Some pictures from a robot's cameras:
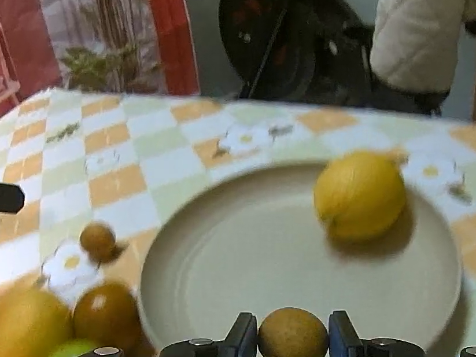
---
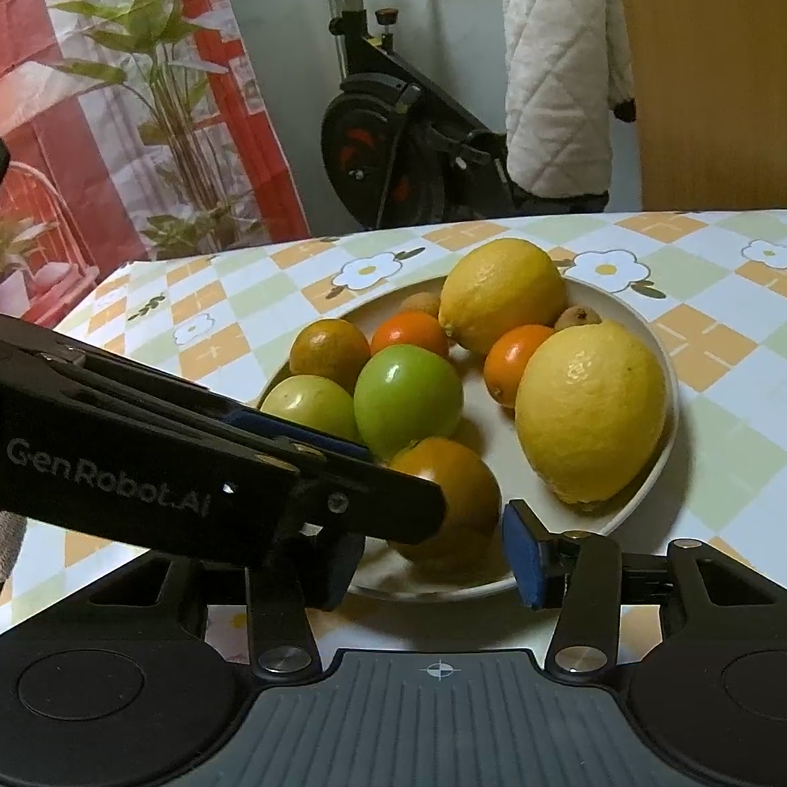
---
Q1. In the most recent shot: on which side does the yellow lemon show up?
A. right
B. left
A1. A

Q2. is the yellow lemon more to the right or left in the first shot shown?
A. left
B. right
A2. B

